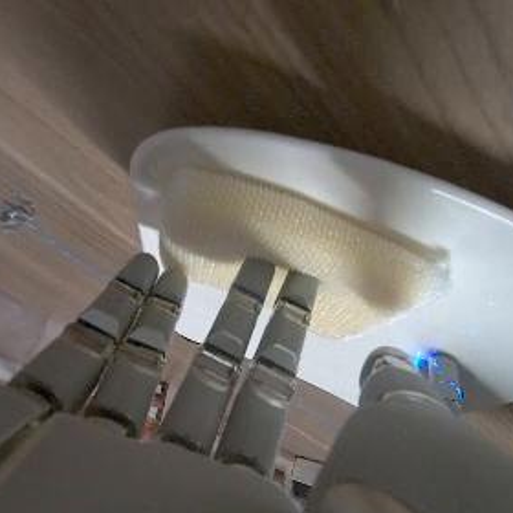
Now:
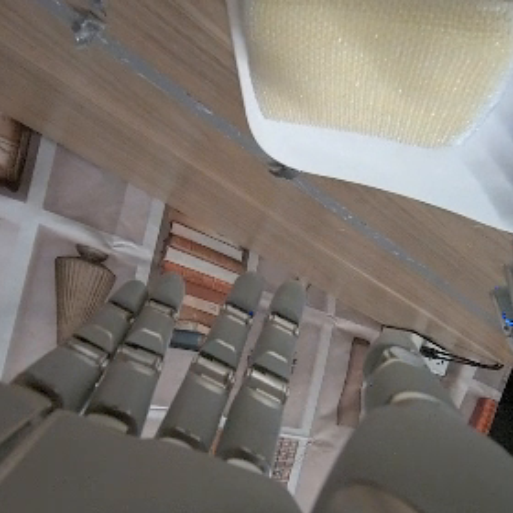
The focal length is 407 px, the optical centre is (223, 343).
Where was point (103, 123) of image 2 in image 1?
[27, 274]
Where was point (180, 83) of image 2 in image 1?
[100, 264]
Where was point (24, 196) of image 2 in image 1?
out of view
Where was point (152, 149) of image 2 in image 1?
[74, 299]
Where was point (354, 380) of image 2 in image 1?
out of view
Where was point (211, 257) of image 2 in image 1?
hidden
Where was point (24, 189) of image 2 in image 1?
out of view
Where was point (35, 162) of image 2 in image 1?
out of view
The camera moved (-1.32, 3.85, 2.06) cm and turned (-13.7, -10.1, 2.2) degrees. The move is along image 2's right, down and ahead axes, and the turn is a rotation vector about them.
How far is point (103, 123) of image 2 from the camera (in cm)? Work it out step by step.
Match in image 1: (27, 274)
Lens distortion: small, but non-square pixels can throw off triangulation
Depth by eye ≈ 38.7 cm
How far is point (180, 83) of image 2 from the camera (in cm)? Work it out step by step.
Match in image 1: (100, 264)
Lens distortion: small, but non-square pixels can throw off triangulation
Depth by eye ≈ 27.6 cm
